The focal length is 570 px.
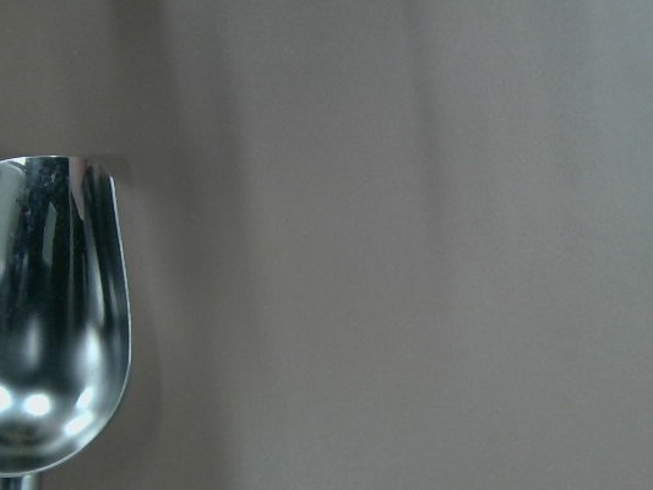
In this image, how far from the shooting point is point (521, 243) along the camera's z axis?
29.2cm

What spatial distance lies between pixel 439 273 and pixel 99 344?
16.7 centimetres

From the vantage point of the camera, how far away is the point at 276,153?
0.289 meters

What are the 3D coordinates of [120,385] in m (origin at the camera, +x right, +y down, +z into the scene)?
(-0.093, 0.063, 0.258)

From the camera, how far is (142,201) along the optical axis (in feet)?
0.942

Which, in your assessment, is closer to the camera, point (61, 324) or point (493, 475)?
point (61, 324)

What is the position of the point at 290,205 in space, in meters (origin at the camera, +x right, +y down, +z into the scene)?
(-0.018, -0.020, 0.289)

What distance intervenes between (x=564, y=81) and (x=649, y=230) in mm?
91

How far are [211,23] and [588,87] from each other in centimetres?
19.7

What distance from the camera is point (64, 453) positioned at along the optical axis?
242mm

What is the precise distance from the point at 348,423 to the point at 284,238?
0.331ft

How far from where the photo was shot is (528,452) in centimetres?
29.4

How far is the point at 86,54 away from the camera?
0.937 ft

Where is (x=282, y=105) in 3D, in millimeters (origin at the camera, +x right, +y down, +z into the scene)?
(-22, -70, 289)

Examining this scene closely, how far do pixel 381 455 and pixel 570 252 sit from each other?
0.144 metres

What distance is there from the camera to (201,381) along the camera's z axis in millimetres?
289

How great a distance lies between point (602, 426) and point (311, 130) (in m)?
0.218

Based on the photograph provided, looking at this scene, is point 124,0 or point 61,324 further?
point 124,0

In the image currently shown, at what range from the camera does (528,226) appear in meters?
0.292

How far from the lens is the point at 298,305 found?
290mm

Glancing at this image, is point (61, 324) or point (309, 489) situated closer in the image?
point (61, 324)
